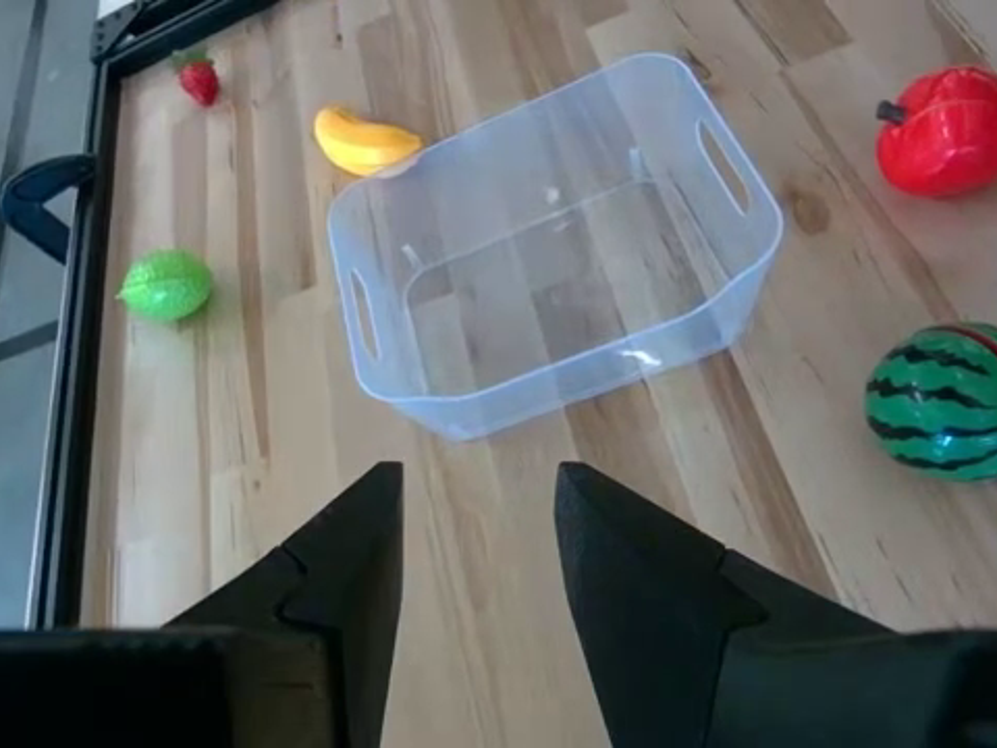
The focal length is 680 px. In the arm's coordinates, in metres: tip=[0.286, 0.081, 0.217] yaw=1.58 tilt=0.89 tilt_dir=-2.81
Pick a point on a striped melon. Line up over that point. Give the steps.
Striped melon: pixel (962, 391)
Where the gripper would land: (642, 642)
Offset right in the picture ≈ 0.131 m
Offset up in the picture ≈ 0.078 m
Picture right, in the arm's axes = (cos(yaw), sin(yaw)) = (cos(1.58), sin(1.58)) = (-0.009, 1.000)
Picture up, in the arm's axes = (-sin(yaw), cos(yaw)) = (-1.000, -0.009)
Move = offset right × picture right + offset up × picture up = 0.131 × (-0.009, 1.000) + 0.078 × (-1.000, -0.009) = (-0.079, 0.130) m
Goal = tip + move = (0.286, 0.081) + (-0.079, 0.130) = (0.207, 0.211) m
Distance to move = √((-0.079)² + 0.130²) = 0.152 m
Already lined up (within 0.02 m)? 0.152 ≥ 0.02, so no
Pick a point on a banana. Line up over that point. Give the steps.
Banana: pixel (364, 146)
Where the gripper would land: (642, 642)
Offset right in the picture ≈ -0.137 m
Offset up in the picture ≈ 0.320 m
Picture right, in the arm's axes = (cos(yaw), sin(yaw)) = (cos(1.58), sin(1.58)) = (-0.009, 1.000)
Picture up, in the arm's axes = (-sin(yaw), cos(yaw)) = (-1.000, -0.009)
Move = offset right × picture right + offset up × picture up = -0.137 × (-0.009, 1.000) + 0.320 × (-1.000, -0.009) = (-0.319, -0.140) m
Goal = tip + move = (0.286, 0.081) + (-0.319, -0.140) = (-0.033, -0.059) m
Distance to move = √((-0.319)² + (-0.140)²) = 0.348 m
Already lined up (within 0.02 m)? 0.348 ≥ 0.02, so no
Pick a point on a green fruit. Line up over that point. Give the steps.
Green fruit: pixel (169, 279)
Where the gripper would land: (642, 642)
Offset right in the picture ≈ -0.271 m
Offset up in the picture ≈ 0.235 m
Picture right, in the arm's axes = (cos(yaw), sin(yaw)) = (cos(1.58), sin(1.58)) = (-0.009, 1.000)
Picture up, in the arm's axes = (-sin(yaw), cos(yaw)) = (-1.000, -0.009)
Move = offset right × picture right + offset up × picture up = -0.271 × (-0.009, 1.000) + 0.235 × (-1.000, -0.009) = (-0.233, -0.273) m
Goal = tip + move = (0.286, 0.081) + (-0.233, -0.273) = (0.053, -0.192) m
Distance to move = √((-0.233)² + (-0.273)²) = 0.359 m
Already lined up (within 0.02 m)? 0.359 ≥ 0.02, so no
